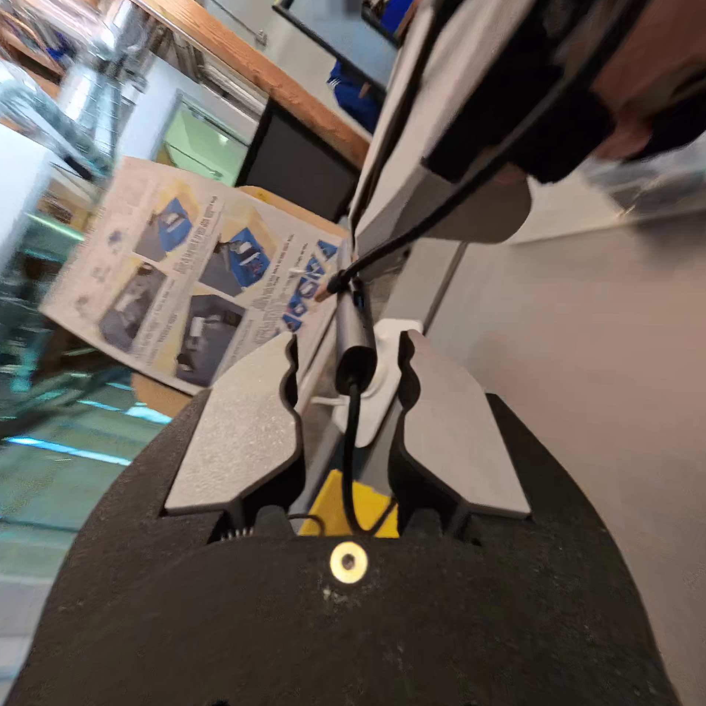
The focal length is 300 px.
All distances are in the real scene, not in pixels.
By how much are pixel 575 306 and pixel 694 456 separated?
5.77 inches

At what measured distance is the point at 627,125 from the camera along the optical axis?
10.7 cm

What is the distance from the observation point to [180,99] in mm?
3290

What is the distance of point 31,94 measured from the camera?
1.870 meters

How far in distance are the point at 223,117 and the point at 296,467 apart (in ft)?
14.933

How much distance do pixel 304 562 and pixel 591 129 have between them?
0.127 m

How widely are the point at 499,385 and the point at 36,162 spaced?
9.942ft

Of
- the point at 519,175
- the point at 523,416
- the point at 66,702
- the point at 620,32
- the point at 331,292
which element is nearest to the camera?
the point at 66,702

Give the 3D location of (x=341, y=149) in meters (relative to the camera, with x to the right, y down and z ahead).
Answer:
(-0.110, -1.851, 2.717)

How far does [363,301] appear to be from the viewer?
0.134 metres

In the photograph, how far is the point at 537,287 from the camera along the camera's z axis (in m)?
0.325

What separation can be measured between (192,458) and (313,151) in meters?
0.964

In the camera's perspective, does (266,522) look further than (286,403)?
No

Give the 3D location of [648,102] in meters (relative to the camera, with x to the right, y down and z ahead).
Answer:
(0.100, -0.085, 0.102)

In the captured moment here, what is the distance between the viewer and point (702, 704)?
0.145 meters

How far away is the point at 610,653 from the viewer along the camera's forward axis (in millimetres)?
43

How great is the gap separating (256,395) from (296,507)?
1.918 ft

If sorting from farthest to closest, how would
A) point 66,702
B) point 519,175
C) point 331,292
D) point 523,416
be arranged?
1. point 523,416
2. point 331,292
3. point 519,175
4. point 66,702

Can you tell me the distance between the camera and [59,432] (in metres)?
4.588

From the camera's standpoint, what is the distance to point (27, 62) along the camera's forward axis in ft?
8.751

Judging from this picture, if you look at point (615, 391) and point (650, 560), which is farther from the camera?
point (615, 391)

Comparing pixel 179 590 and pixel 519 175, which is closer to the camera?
pixel 179 590

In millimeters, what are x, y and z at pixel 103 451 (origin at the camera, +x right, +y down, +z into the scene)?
(-3872, 1533, 4608)
